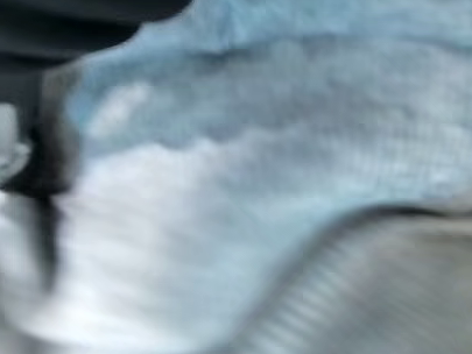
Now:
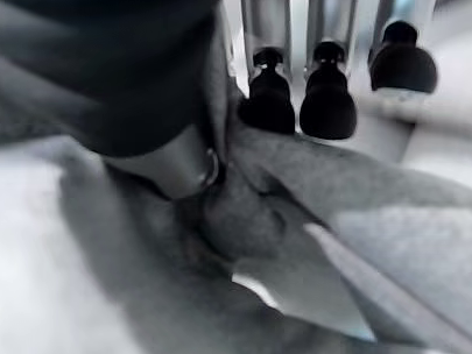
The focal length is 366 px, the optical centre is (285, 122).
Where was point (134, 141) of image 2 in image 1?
moved
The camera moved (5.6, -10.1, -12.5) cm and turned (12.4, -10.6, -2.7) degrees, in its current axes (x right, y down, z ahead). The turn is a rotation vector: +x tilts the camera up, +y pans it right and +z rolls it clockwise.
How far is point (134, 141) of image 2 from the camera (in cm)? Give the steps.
Match in image 1: it moved, so can't triangulate
Depth by eye: about 8.5 cm
